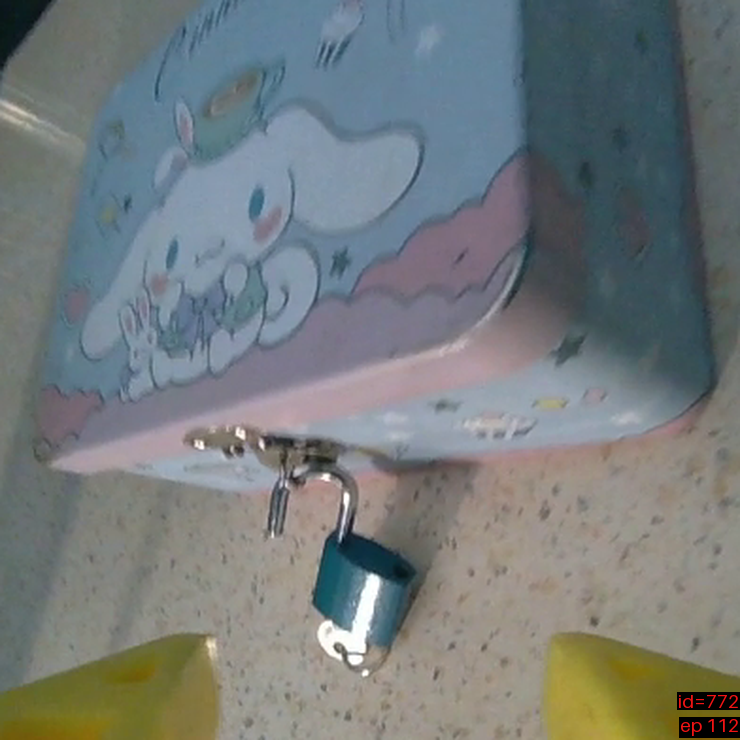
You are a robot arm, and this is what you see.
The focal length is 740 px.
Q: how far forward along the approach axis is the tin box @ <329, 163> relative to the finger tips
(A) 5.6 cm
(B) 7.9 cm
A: B
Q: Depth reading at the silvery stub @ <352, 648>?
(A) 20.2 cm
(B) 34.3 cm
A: A
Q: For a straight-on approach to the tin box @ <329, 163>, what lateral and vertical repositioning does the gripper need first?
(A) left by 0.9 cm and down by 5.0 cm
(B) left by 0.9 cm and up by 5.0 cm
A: B
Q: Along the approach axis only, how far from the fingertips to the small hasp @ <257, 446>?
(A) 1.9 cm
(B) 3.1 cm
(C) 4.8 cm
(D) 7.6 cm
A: D
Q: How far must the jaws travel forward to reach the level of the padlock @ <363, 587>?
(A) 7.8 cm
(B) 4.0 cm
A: A
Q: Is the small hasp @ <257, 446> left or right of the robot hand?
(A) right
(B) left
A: B
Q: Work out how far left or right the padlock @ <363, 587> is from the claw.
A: left by 0.3 cm
